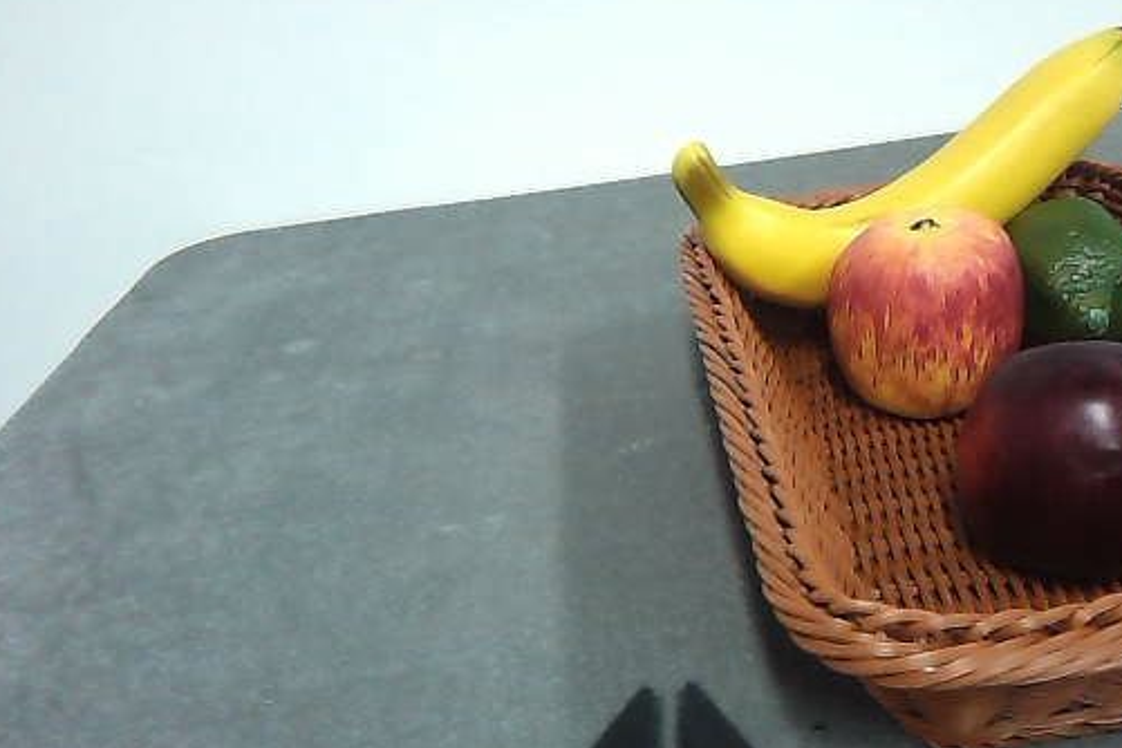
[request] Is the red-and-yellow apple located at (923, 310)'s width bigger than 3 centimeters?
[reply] yep
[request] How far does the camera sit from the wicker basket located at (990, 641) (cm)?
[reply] That's 21 centimeters.
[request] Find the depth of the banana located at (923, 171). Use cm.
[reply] It's roughly 41 centimeters from the lens.
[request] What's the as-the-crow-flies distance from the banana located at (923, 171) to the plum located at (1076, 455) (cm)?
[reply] Straight line: 19 centimeters.
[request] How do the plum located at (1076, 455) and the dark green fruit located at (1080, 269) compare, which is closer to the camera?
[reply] That would be the plum.
